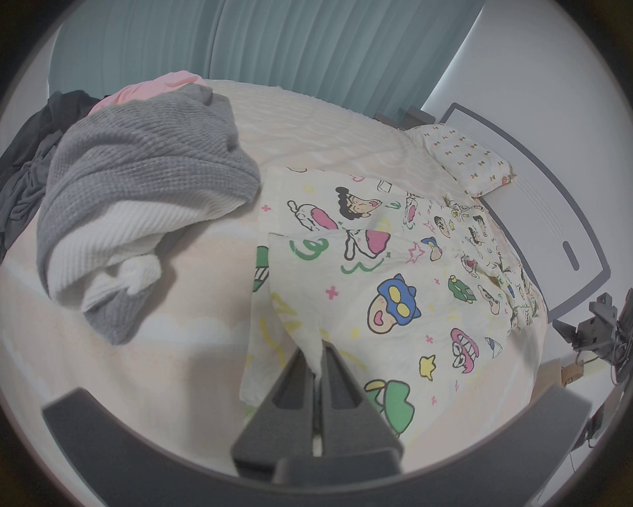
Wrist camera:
Q: How far is pixel (228, 175) from me, looking through this camera? Answer in a sentence.
A: In this image, the depth of pixel (228, 175) is roughly 9.8 centimetres.
Q: What's the straight distance from pixel (228, 175) over to pixel (229, 370)? Tell me briefly.
A: As the crow flies, pixel (228, 175) to pixel (229, 370) is 11.5 centimetres.
Q: Which of pixel (229, 370) and pixel (376, 226) is the camera farther from? Answer in a sentence.
A: Between pixel (229, 370) and pixel (376, 226), the object deeper in the scene is pixel (376, 226).
Q: For pixel (405, 119) and pixel (403, 334), whose distance to the camera is larger? Answer in a sentence.
A: Of pixel (405, 119) and pixel (403, 334), the more distant from the viewpoint is pixel (405, 119).
Q: Give me the depth of pixel (172, 258). Tell me briefly.
A: Pixel (172, 258) sits 9.5 centimetres from the camera.
Q: Give the depth of pixel (195, 118) relative to the camera. Tell me briefly.
A: The photo places pixel (195, 118) at a depth of 9.2 centimetres.
Q: Estimate the true distance between pixel (376, 226) and pixel (172, 258). Tell me briefly.
A: The distance of pixel (376, 226) from pixel (172, 258) is about 17.0 centimetres.
Q: Next, the distance between pixel (405, 119) and pixel (403, 334). Tell me briefly.
A: distance from pixel (405, 119) to pixel (403, 334) is roughly 174.5 centimetres
